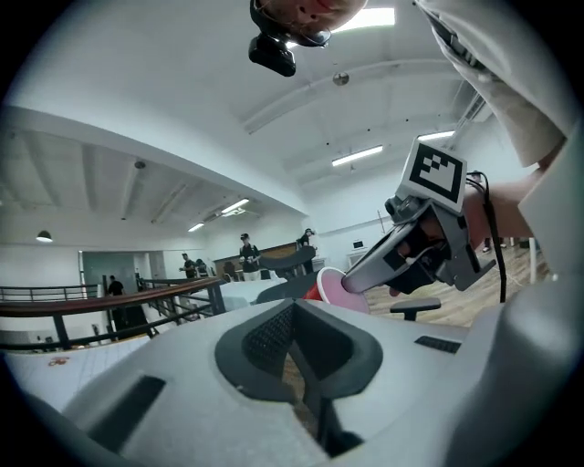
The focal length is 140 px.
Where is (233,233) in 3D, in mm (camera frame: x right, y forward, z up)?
(-2574, 5836, -73)

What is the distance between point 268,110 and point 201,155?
156.7 cm

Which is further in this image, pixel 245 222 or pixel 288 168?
pixel 245 222

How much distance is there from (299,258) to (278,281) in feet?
4.181

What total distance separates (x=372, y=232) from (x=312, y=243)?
1916mm

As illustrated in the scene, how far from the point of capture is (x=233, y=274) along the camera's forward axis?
218.22 inches

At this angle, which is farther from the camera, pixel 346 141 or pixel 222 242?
pixel 222 242

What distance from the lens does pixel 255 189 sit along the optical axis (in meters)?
2.119

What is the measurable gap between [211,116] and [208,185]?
251.0 cm

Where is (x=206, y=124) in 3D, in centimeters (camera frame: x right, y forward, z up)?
(-110.1, 135.6, 140.5)

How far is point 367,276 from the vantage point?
137 mm

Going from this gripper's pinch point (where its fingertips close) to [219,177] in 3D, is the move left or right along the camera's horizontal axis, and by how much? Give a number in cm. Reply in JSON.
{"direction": "left", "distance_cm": 89.8}

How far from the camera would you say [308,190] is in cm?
460.6

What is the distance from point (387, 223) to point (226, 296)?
4.416 m

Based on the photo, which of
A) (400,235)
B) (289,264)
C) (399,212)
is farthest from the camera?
(289,264)

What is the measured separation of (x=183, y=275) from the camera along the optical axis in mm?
4835

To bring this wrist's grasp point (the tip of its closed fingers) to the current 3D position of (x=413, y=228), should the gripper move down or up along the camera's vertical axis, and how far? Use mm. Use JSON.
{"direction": "up", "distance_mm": 57}

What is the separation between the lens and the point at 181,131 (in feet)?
3.360

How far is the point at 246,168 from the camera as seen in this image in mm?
2007

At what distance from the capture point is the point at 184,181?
3028 millimetres

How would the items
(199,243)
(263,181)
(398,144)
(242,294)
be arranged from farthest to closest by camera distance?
1. (199,243)
2. (398,144)
3. (263,181)
4. (242,294)

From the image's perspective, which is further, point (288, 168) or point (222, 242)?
point (222, 242)

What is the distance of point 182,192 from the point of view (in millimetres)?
3408

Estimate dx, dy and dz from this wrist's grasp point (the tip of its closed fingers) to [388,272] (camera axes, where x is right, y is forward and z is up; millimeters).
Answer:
(91, 12, 12)

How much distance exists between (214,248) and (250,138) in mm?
5593

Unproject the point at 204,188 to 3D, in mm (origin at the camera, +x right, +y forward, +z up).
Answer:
(-2568, 3615, 1308)

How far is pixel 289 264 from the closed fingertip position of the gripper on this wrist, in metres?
0.657
